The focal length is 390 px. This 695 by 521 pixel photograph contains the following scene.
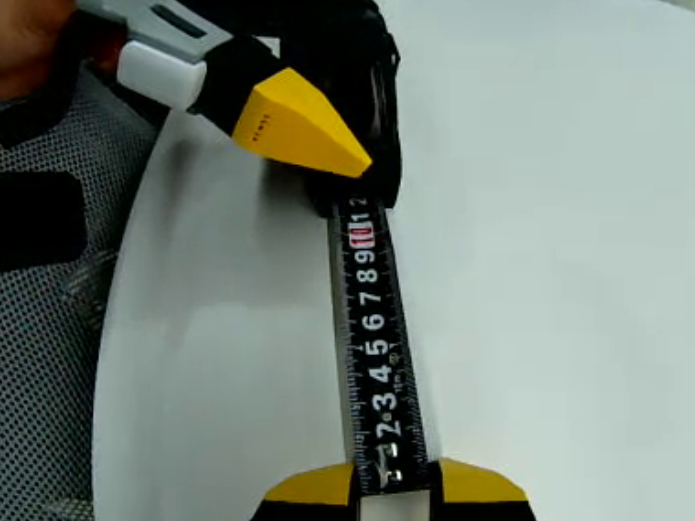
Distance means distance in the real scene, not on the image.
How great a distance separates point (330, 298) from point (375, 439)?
0.217ft

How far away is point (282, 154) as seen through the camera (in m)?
0.140

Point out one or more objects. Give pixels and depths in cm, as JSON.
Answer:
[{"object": "case", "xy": [357, 101], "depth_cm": 15.2}]

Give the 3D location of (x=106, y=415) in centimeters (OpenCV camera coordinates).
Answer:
(-11.7, 7.2, 14.9)

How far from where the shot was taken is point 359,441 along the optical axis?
11.2 centimetres

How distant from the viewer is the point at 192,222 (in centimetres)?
19.7

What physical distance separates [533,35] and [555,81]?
0.072 meters

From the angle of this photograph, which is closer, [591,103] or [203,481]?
[203,481]

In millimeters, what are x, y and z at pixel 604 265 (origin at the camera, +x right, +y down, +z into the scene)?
(117, 2, 150)

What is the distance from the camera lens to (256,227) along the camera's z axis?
188 millimetres

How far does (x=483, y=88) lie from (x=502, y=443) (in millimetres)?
204

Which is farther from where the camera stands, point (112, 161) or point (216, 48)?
point (112, 161)

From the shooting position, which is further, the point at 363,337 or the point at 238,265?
the point at 238,265

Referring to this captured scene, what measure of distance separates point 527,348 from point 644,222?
10.1 centimetres

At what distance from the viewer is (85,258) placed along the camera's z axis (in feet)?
0.647

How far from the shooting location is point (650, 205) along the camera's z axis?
161mm

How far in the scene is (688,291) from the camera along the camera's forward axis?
0.135m

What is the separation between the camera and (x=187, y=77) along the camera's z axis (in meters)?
0.118
